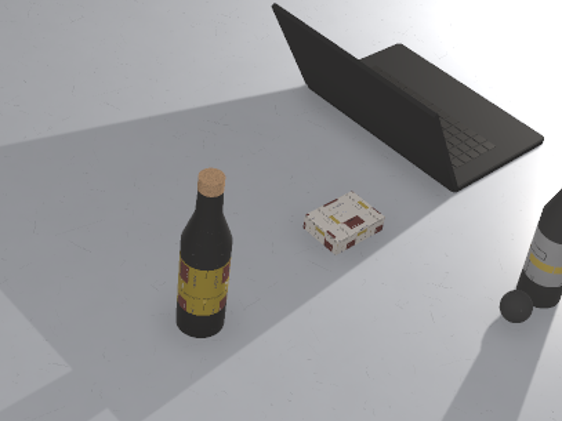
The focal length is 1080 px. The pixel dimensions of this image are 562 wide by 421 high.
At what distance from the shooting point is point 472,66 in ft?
6.055

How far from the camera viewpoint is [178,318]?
1316 millimetres

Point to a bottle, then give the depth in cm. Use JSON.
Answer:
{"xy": [559, 235], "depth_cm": 133.3}

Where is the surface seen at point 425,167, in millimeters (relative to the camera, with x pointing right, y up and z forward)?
(215, 63, 1590)

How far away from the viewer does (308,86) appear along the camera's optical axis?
68.47 inches

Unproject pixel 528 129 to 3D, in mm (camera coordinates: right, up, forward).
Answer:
(394, 130, 1702)

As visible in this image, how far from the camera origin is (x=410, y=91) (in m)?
1.745

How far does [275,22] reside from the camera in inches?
74.21

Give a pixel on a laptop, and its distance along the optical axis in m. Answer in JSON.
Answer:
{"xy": [405, 119], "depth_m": 1.496}

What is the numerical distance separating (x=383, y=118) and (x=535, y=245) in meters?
0.318

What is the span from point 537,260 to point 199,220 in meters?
0.454

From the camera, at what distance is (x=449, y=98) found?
5.720 feet

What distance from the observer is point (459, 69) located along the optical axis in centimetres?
183.4

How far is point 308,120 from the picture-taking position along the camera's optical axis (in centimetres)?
167.7

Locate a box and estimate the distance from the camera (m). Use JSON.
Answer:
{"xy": [343, 222], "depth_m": 1.464}
